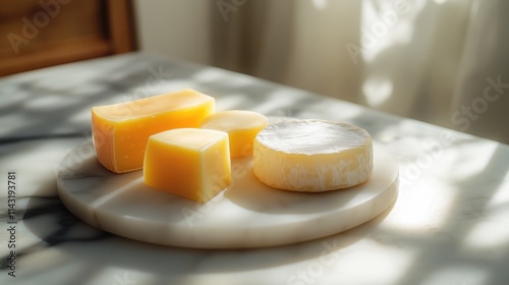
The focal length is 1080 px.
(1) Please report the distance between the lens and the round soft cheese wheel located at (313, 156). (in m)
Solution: 0.922 metres
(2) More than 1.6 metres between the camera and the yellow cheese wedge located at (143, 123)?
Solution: No
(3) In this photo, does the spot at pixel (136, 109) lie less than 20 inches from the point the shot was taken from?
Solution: No
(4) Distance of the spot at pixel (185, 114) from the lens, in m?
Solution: 1.030 metres
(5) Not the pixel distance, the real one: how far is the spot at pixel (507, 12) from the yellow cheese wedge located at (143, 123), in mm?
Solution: 493 millimetres
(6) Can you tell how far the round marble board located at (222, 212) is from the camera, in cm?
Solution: 90.6 centimetres
